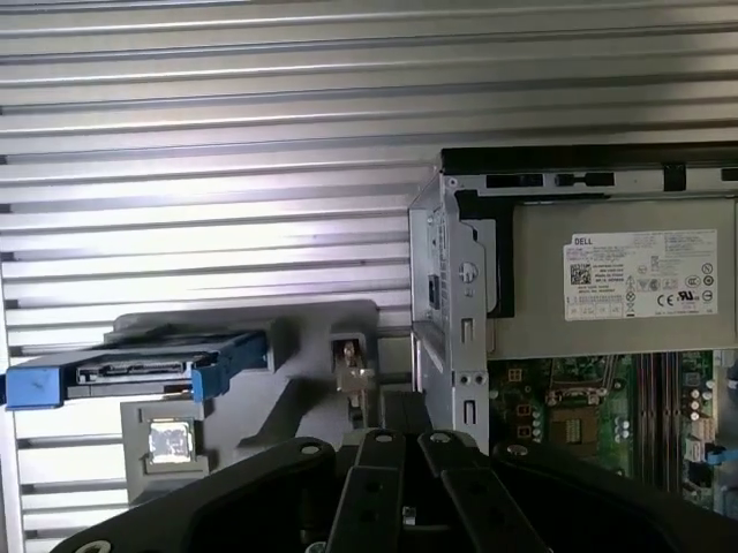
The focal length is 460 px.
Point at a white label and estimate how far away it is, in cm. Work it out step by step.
Pixel: (620, 275)
Edge pixels: (639, 233), (642, 317)
Size in the image = √((642 - 639)² + (317 - 233)²) = 84 px
Actual size ≈ 4.2 cm
Depth = focal length · actual size / size in the image = 460 · 4.2 / 84 = 23.0 cm
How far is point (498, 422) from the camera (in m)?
0.37
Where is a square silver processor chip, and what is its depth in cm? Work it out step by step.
Pixel: (170, 437)
Edge pixels: (149, 441), (193, 441)
Size in the image = 193 - 149 = 44 px
Actual size ≈ 3.5 cm
Depth = focal length · actual size / size in the image = 460 · 3.5 / 44 = 36.6 cm
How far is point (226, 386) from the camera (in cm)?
24.3
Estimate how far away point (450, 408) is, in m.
0.22
